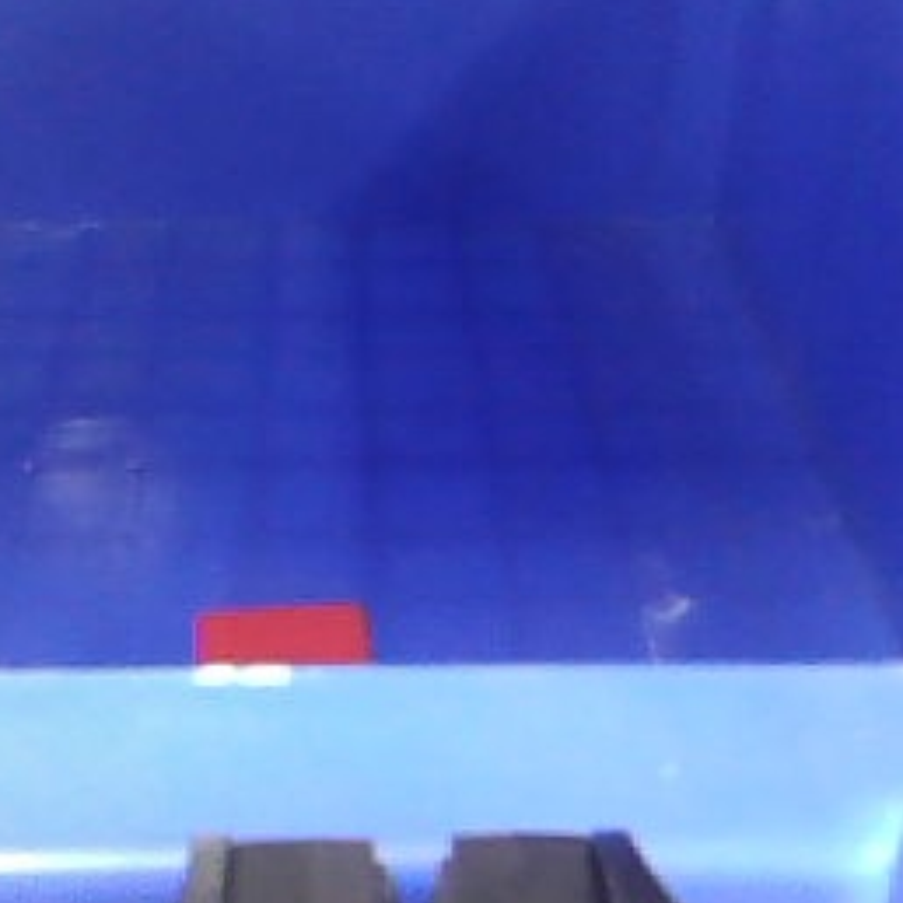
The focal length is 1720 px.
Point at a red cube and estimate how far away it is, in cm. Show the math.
Location: (285, 638)
Opposite edges: (194, 633), (372, 633)
Apparent span = 372 - 194 = 178 px
True span ~ 3.7 cm
Distance = focal length * true span / apparent span = 1720 * 3.7 / 178 = 35.8 cm
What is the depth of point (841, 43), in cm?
47.2
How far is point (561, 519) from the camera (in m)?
0.451
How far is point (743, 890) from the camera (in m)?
0.148
